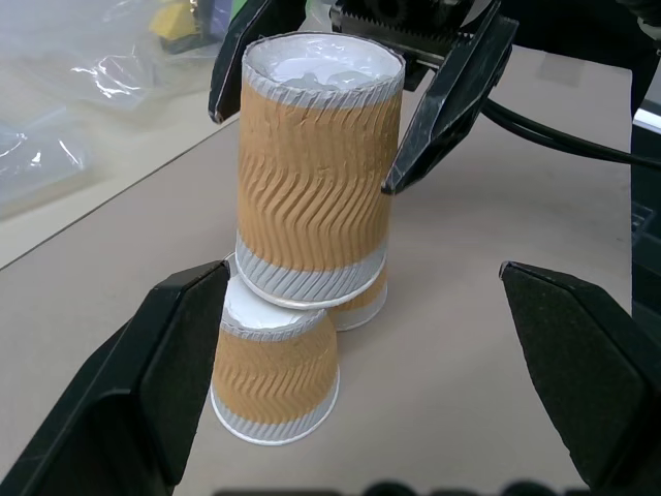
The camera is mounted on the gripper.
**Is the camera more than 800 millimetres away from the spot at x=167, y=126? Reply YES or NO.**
NO

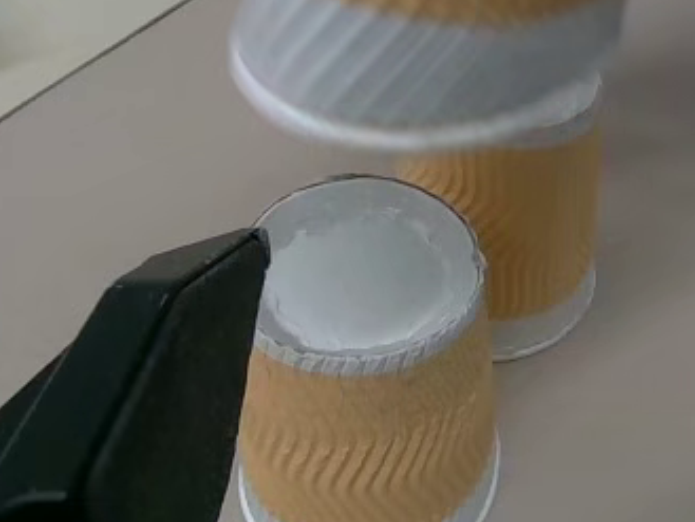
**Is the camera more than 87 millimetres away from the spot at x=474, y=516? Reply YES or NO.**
YES

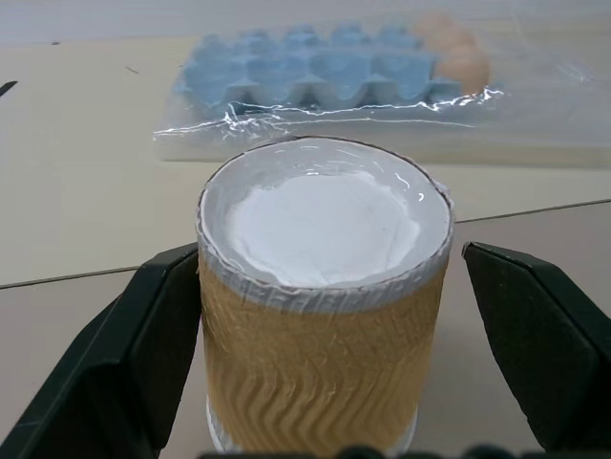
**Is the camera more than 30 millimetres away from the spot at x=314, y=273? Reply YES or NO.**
YES

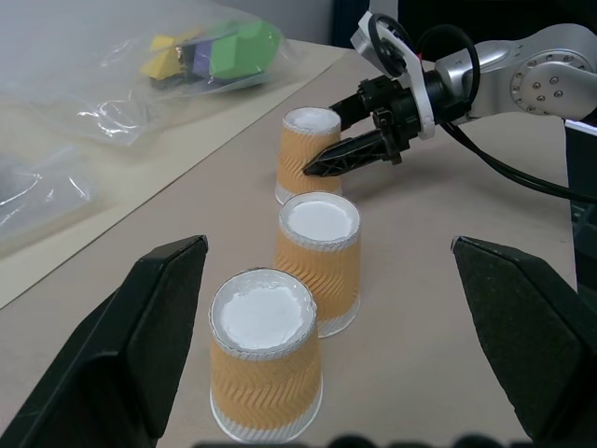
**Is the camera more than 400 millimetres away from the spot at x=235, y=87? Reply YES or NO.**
YES

